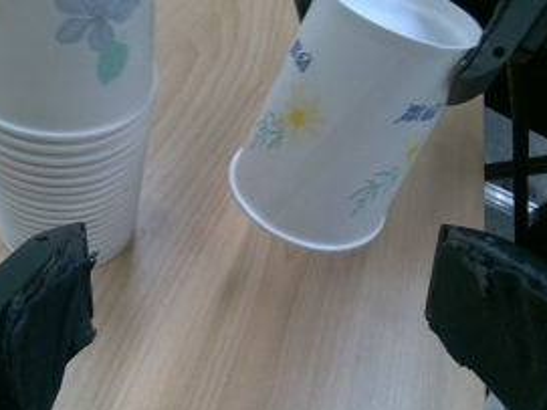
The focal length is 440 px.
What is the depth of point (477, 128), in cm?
37.7
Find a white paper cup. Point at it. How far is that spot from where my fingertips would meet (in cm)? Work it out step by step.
Where the fingertips would meet: at (255, 250), depth ≈ 11.2 cm
White paper cup: at (354, 104), depth ≈ 13.7 cm
Forward = object depth − fingertip depth = 13.7 − 11.2 = 2.5 cm
Right of the fingertips ≈ 3.3 cm
Down from the fingertips ≈ -4.6 cm
Total distance = √(forward² + right² + down²) = √(2.5² + 3.3² + (-4.6)²) = 6.2 cm
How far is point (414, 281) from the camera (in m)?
0.270
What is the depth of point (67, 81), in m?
0.130
